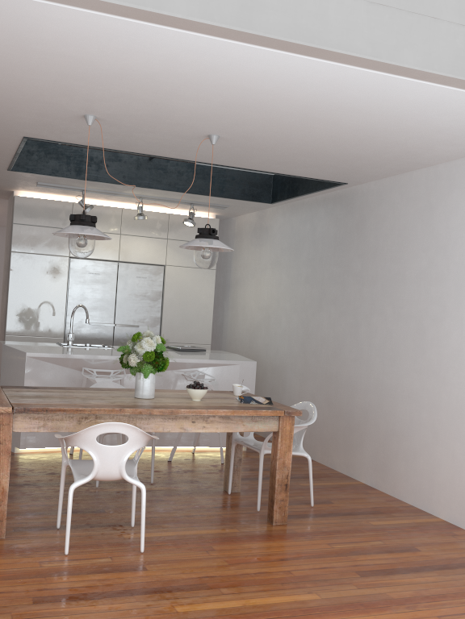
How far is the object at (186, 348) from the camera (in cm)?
726.7
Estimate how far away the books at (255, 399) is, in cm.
485.6
